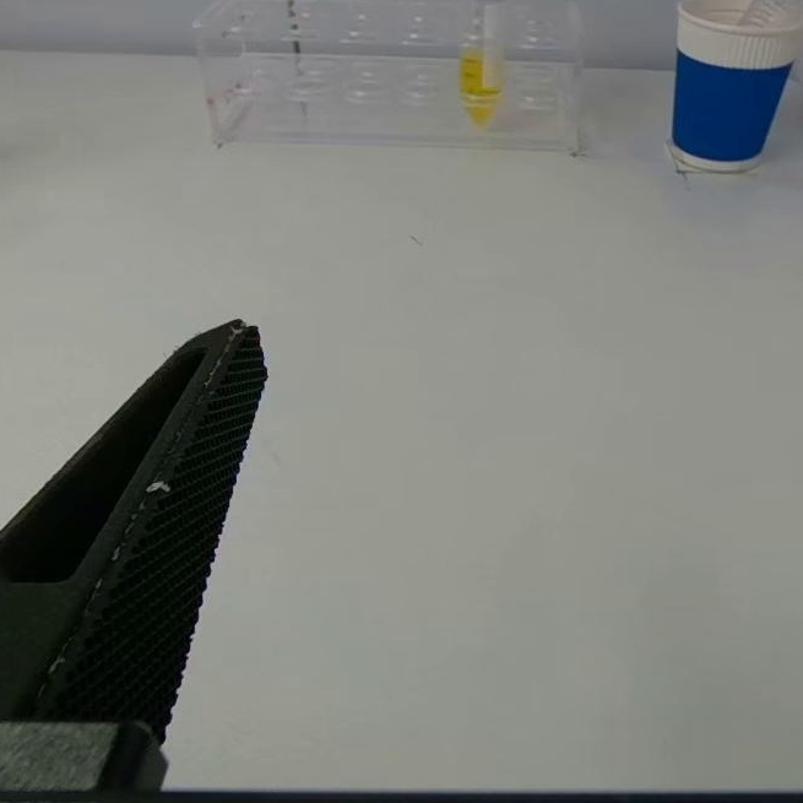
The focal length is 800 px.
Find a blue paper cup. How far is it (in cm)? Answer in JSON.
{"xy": [733, 57], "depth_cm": 45.3}
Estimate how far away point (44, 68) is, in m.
0.617
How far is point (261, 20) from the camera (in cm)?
64.7
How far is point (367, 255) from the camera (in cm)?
41.1
